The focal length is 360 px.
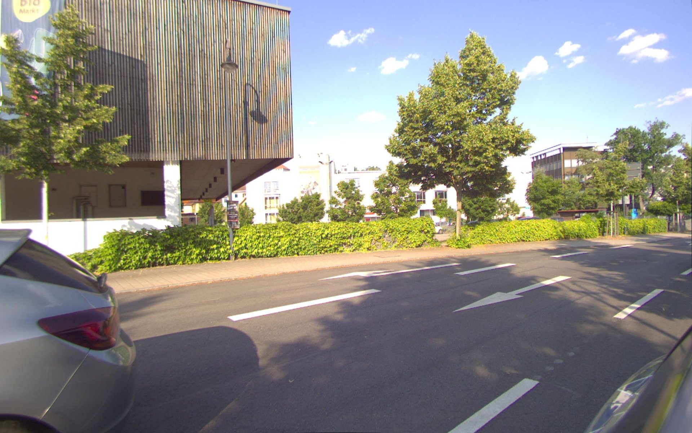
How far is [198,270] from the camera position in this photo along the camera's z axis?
30.5ft

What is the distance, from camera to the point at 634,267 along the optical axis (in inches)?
387

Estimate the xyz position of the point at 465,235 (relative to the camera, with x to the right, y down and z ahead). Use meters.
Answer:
(5.50, 0.97, 15.83)

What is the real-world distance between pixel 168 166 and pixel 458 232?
1180cm

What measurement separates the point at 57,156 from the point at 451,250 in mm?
12409

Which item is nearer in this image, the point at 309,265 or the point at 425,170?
the point at 309,265

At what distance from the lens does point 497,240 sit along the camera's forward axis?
17.6 meters

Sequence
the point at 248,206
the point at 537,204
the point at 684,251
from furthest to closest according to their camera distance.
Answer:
1. the point at 248,206
2. the point at 537,204
3. the point at 684,251

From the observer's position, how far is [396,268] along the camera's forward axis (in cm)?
999

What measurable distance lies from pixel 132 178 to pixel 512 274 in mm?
16444

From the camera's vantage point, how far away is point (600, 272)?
29.7 feet

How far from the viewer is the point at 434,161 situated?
14.3 metres

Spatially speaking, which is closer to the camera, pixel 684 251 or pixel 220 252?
pixel 220 252

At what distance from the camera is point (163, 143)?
38.4ft

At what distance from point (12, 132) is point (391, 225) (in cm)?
1167

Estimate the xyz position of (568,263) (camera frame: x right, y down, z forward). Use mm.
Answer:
(6793, 1485, 10720)

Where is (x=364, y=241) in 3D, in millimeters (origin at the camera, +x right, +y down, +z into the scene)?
(929, 1111, 14115)

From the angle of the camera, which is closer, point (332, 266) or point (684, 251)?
point (332, 266)

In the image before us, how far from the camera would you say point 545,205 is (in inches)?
1305

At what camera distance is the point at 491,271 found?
9.34m

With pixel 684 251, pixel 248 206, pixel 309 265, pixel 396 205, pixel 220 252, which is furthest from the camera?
pixel 248 206

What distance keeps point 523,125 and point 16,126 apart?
586 inches

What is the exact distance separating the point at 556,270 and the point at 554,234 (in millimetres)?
11726
